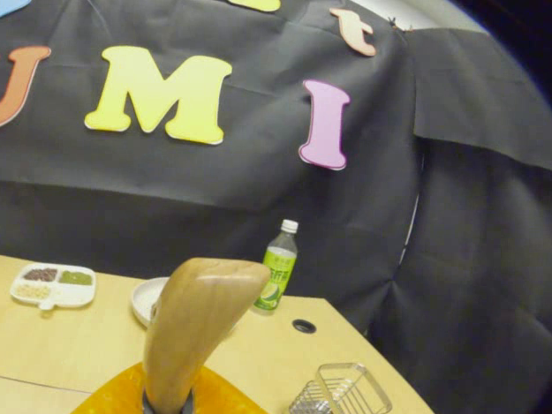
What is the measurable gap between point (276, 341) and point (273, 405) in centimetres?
17.6

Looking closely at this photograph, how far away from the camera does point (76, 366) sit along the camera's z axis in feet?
0.746

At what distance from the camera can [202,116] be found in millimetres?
678

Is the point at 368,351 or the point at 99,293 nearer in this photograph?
the point at 99,293

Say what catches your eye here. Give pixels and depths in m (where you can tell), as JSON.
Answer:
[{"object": "chopstick holder", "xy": [338, 405]}, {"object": "pale wooden spoon", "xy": [192, 325], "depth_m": 0.076}]

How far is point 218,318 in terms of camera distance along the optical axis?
0.259ft

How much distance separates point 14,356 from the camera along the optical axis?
18.4 cm

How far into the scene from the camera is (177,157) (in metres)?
0.655

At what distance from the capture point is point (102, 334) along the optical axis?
0.313 m

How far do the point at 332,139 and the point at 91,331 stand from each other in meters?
0.807

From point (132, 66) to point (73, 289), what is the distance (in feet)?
2.066

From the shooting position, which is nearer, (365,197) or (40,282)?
(40,282)

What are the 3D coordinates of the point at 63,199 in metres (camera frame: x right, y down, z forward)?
(-0.490, -0.040, 0.528)

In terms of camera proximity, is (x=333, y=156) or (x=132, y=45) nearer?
(x=132, y=45)

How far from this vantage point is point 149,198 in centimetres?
62.8

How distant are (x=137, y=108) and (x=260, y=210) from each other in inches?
17.24

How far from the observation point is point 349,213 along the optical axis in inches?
35.49

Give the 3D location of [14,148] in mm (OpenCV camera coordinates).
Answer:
(-584, -199, 444)
